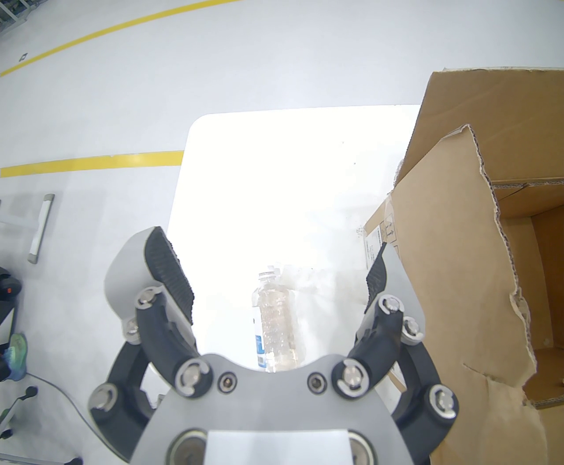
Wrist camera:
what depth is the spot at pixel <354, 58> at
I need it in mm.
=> 1204 mm
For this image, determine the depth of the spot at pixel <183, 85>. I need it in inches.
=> 54.1 in
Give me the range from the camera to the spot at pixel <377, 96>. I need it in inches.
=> 44.3 in
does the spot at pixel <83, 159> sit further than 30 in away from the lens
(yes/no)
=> yes
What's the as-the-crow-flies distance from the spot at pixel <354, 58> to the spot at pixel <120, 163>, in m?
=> 1.594 m
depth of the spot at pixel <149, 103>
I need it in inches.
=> 54.8 in
